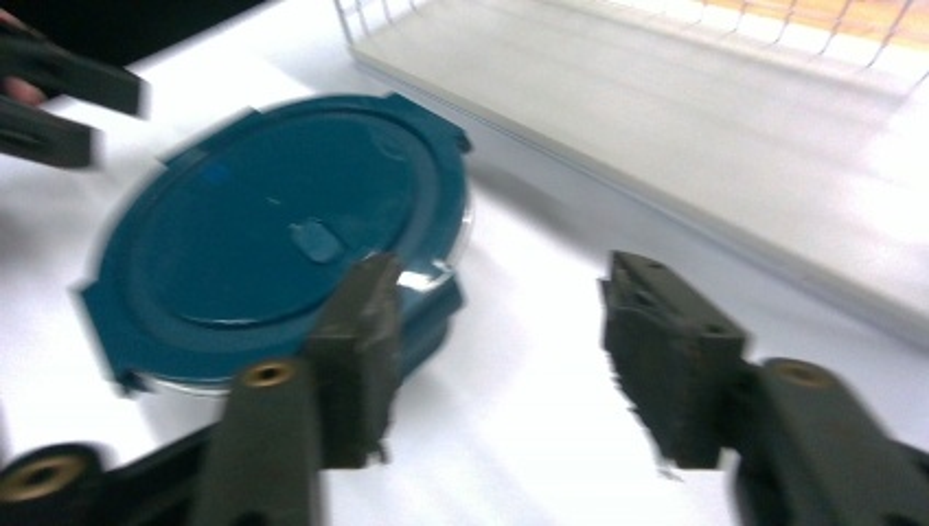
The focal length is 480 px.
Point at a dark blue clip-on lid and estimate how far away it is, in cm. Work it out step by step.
Location: (323, 183)
Opposite edges: (104, 257), (460, 227)
Span in the image = √((460 − 104)² + (257 − 227)²) = 357 px
Actual span ≈ 13.5 cm
Depth = focal length × actual span / span in the image = 480 × 13.5 / 357 = 18.2 cm
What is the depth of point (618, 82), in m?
0.295
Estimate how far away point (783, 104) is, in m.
0.263
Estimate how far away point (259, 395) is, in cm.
6.3
